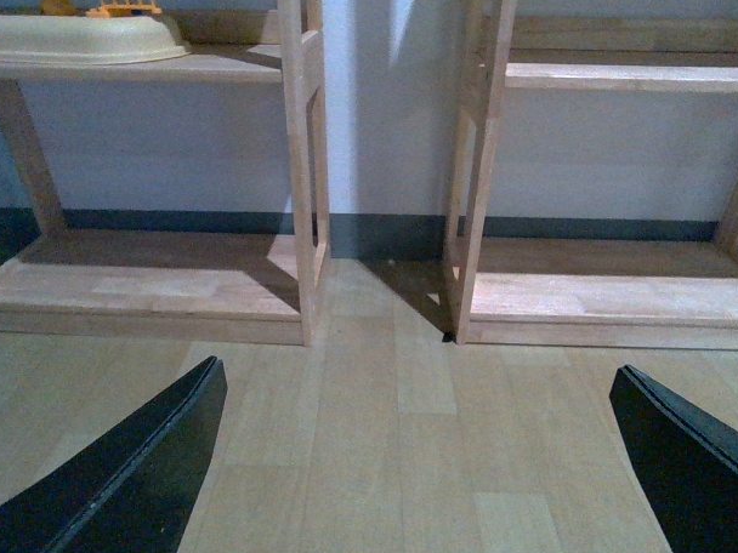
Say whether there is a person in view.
No, there is no person in view.

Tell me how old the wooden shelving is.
Can't tell from the photo.

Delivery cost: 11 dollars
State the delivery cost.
11 dollars

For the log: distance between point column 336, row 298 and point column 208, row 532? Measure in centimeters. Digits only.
52.2

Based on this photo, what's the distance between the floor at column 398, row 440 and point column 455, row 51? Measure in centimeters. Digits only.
68.9

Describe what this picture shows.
Two light wooden shelving units stand against a pale wall on a plank-patterned floor, with a cream object with orange parts on the left unit and two dark gripper fingers in the foreground.

